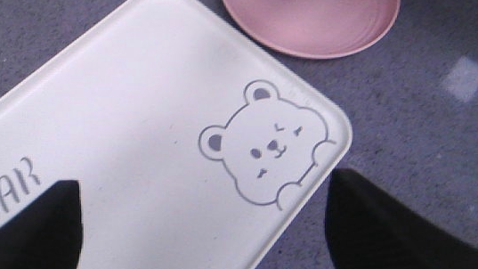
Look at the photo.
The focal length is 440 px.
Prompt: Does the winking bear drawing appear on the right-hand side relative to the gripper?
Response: yes

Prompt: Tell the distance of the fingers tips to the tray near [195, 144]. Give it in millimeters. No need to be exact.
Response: 294 mm

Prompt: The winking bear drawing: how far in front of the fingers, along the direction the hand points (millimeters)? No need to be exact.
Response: 268 mm

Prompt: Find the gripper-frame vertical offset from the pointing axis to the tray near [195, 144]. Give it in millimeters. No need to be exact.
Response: down by 126 mm

